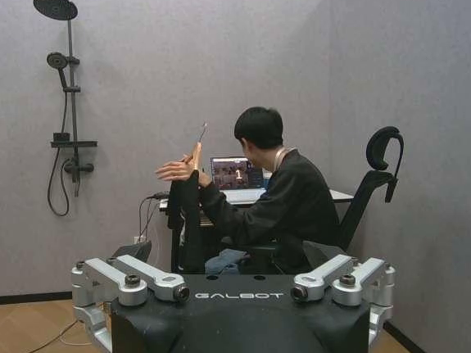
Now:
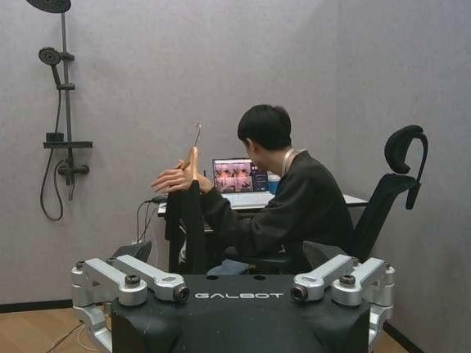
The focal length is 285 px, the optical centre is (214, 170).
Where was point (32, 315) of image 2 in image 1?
[40, 306]
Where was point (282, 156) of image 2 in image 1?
[273, 154]
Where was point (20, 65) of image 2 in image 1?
[29, 69]
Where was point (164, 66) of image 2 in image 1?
[165, 70]
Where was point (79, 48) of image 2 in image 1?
[84, 53]
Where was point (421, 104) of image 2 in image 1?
[404, 106]
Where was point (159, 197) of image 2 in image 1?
[160, 194]
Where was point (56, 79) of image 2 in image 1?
[63, 82]
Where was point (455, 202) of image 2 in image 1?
[434, 197]
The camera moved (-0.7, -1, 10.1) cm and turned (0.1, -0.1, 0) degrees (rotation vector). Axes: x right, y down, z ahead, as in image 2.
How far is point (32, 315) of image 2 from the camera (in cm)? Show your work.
Same point in image 1: (40, 306)
Lens distortion: too large to triangulate
Depth ≈ 176.5 cm
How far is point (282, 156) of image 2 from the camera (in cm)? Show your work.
Same point in image 1: (273, 154)
Lens distortion: small
Corrected for the turn = (273, 154) rotated by (-0.1, 0.1, 0) degrees = (274, 154)
Parallax in x = 274 − 282 = -8 px, too small to triangulate
Depth ≈ 104.6 cm
